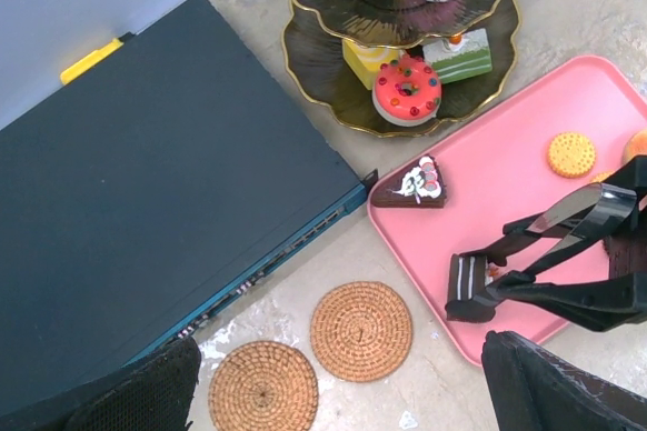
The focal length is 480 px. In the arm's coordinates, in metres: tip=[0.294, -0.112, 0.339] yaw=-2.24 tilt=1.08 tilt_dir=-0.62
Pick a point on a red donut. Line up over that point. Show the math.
Red donut: at (407, 88)
Spot straight below the gripper: (388, 369)
Offset right in the image ≈ 0.021 m
Offset up in the image ≈ 0.265 m
Image right, in the arm's axes = (cos(yaw), sin(yaw)) = (cos(-2.24), sin(-2.24)) = (-0.620, -0.784)
Image up, in the arm's axes = (-sin(yaw), cos(yaw)) = (0.784, -0.620)
Move = offset right × image right + offset up × image up = 0.021 × (-0.620, -0.784) + 0.265 × (0.784, -0.620) = (0.195, -0.181) m
Target = tip + move = (0.294, -0.112) + (0.195, -0.181) = (0.489, -0.293) m
Length of the move = √(0.195² + (-0.181)²) = 0.266 m
Lined up before the move (within 0.02 m)? 0.266 ≥ 0.02, so no
